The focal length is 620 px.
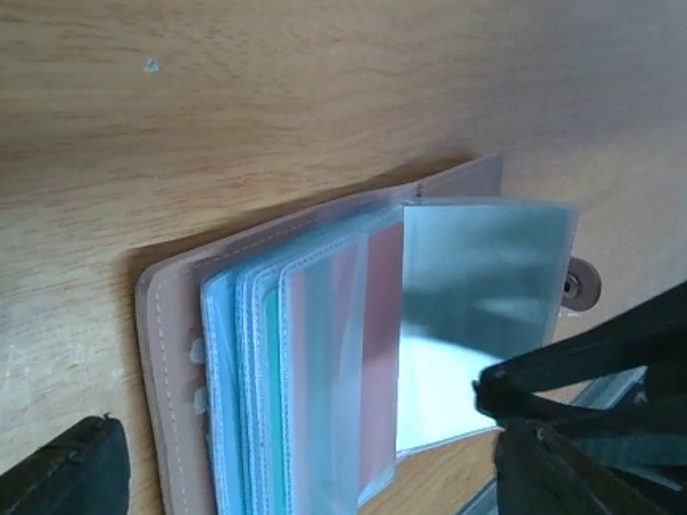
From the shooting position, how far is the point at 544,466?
85 millimetres

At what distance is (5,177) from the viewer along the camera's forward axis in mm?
103

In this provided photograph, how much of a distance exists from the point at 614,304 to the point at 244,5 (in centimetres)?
38.7

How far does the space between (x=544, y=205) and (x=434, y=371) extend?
6.6 cm

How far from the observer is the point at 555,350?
0.598 feet

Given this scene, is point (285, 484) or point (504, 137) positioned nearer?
point (285, 484)

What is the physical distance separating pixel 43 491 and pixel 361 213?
0.12m

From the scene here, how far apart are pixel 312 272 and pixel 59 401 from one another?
0.06 meters

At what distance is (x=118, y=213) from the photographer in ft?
0.40

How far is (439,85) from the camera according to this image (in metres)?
0.20

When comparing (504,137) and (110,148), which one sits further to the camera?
(504,137)

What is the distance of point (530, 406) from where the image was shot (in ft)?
0.61

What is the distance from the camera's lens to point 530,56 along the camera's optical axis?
25.3 centimetres

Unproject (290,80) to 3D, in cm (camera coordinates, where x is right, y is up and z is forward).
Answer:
(-1.3, 4.4, 15.1)

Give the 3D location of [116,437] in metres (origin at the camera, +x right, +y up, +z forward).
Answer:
(-0.035, -0.028, 0.096)

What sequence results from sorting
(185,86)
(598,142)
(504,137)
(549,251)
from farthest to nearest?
(598,142) > (504,137) > (549,251) > (185,86)

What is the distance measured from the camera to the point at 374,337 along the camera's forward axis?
0.18 meters

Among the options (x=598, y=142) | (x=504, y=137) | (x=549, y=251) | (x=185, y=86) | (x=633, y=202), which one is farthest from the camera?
(x=633, y=202)

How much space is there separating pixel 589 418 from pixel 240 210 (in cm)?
9.9

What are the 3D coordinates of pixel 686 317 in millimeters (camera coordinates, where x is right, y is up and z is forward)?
(96, -17, 179)

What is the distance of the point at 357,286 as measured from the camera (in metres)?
0.17

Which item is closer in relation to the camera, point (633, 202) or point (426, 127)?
point (426, 127)

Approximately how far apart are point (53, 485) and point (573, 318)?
1.139ft
